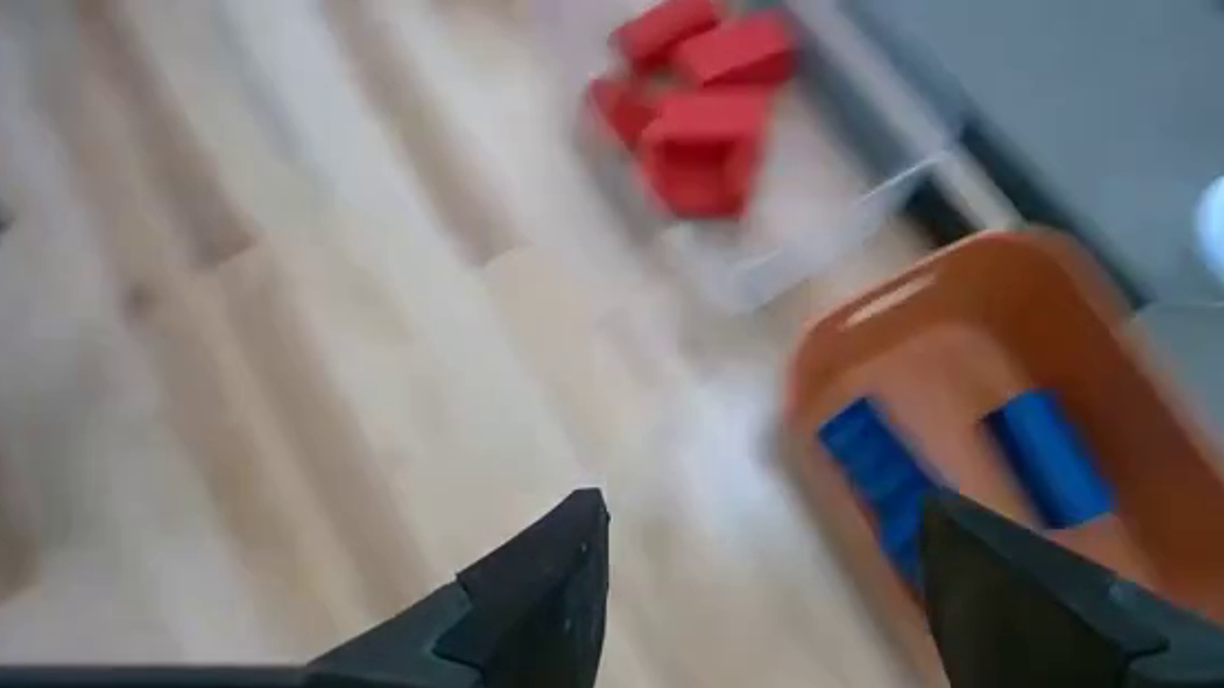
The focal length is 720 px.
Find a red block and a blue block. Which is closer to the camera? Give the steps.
Red block: at (737, 54), depth ~ 39.4 cm
Blue block: at (1042, 448), depth ~ 33.4 cm
Compare the depths: 33.4 < 39.4
Closer to the camera: blue block
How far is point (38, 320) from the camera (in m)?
0.396
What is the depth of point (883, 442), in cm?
34.4
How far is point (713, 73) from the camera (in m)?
0.390
